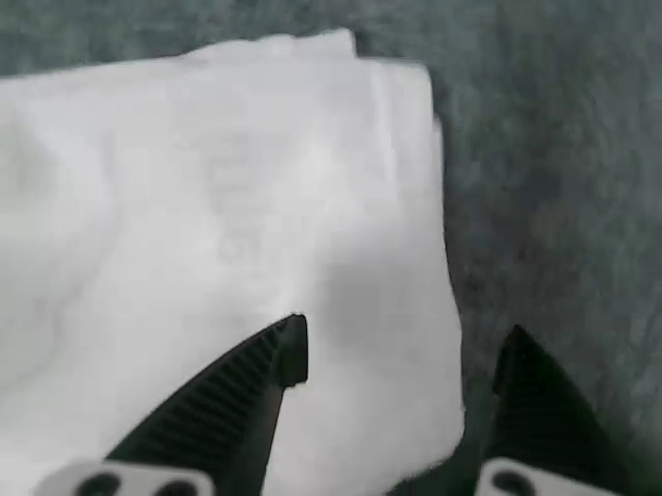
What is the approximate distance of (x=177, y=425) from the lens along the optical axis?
0.285ft

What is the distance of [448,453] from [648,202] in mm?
133

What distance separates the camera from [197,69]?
0.15 metres

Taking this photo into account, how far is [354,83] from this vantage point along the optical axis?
6.36 inches

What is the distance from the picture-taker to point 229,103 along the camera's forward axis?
6.06 inches

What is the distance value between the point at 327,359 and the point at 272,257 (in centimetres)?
4.4

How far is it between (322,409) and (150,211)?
9.5cm

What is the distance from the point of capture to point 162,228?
15.6 cm

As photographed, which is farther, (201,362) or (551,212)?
(551,212)

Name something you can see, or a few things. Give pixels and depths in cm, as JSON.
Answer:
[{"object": "white shirt", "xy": [228, 186], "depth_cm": 15.8}]

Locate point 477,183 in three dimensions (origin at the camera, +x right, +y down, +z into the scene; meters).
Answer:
(0.052, -0.025, 0.177)

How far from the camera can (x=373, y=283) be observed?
0.569 feet

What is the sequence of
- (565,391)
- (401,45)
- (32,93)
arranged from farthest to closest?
(401,45) → (32,93) → (565,391)

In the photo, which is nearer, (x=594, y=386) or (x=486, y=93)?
(x=486, y=93)

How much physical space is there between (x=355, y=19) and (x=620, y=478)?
148 mm

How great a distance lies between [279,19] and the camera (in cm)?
15.3

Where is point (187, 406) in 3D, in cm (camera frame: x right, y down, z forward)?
(-3.0, 3.1, 9.1)

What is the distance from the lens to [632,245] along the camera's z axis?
0.645 ft
